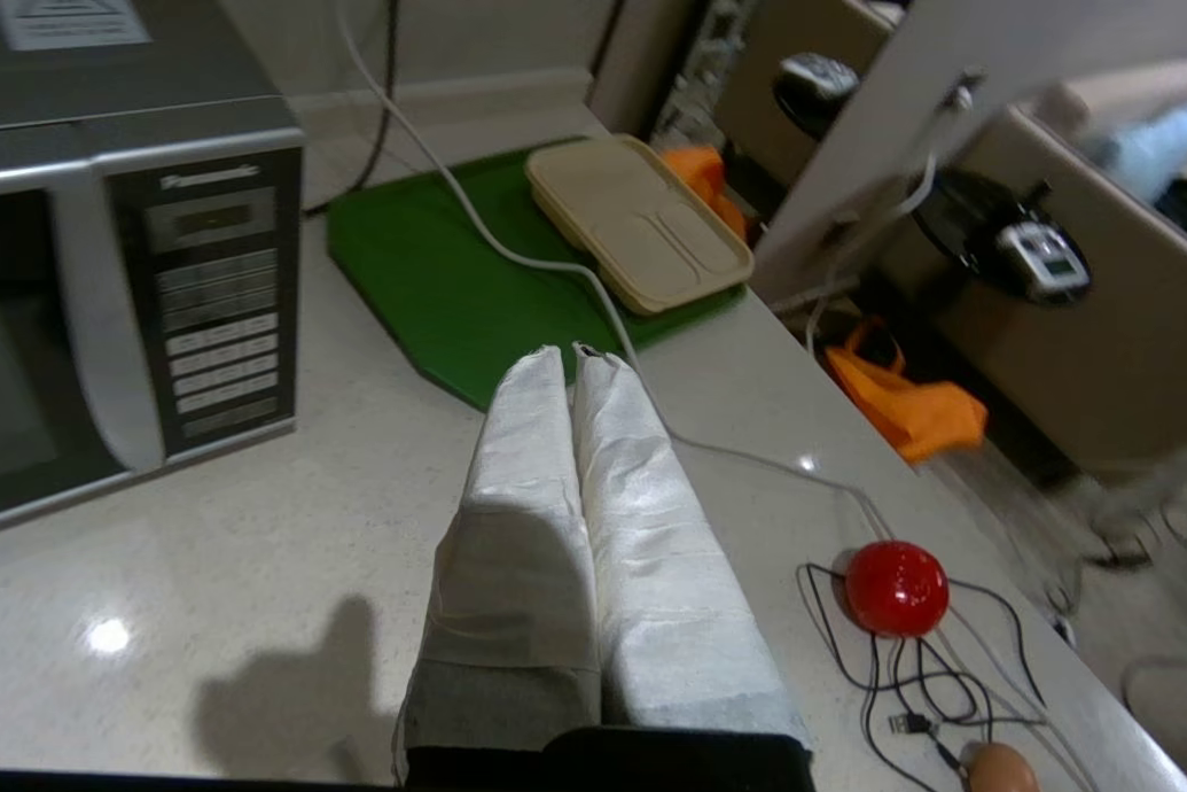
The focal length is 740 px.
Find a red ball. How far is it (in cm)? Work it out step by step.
Pixel: (895, 588)
Opposite edges: (894, 540), (894, 637)
Span in the image = 637 - 540 = 97 px
Actual span ≈ 7.5 cm
Depth = focal length · actual span / span in the image = 740 · 7.5 / 97 = 57.2 cm
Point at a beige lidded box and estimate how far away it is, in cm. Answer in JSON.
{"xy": [637, 218], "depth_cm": 78.5}
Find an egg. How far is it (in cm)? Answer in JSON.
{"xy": [1004, 775], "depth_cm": 52.1}
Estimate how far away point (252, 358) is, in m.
0.469
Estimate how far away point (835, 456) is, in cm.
70.2
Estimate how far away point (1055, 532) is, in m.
1.771
